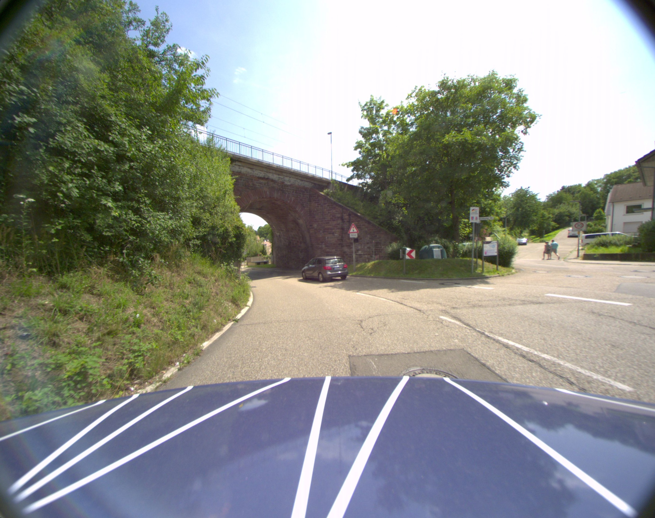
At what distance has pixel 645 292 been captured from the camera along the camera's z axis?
274 inches

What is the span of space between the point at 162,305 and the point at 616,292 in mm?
12413

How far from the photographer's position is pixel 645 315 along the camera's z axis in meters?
4.80

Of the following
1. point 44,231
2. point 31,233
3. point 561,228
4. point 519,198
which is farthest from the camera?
point 561,228

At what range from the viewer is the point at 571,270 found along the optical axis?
12608 millimetres

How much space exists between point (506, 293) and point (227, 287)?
9.69 metres

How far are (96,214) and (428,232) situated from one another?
2324cm

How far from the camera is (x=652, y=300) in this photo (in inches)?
237

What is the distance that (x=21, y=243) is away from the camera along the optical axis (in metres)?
3.38

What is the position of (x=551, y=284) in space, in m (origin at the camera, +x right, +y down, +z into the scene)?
(8.77, 0.92, 9.07)

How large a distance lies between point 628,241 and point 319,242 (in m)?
28.9

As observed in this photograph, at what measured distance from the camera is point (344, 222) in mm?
21831

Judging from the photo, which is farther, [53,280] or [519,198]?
[519,198]

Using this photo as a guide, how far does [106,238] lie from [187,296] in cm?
199

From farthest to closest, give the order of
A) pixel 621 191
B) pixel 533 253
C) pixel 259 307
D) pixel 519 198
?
pixel 519 198 → pixel 621 191 → pixel 533 253 → pixel 259 307

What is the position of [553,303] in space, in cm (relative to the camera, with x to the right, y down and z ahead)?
(604, 113, 619)

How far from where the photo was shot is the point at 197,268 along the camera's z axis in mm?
8135

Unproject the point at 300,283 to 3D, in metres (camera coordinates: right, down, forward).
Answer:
(-1.92, 1.47, 15.43)

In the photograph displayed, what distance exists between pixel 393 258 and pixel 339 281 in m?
4.86

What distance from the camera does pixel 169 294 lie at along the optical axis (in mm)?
5286

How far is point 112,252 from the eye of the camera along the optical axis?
465 centimetres

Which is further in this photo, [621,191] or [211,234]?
[621,191]

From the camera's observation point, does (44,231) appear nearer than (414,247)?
Yes
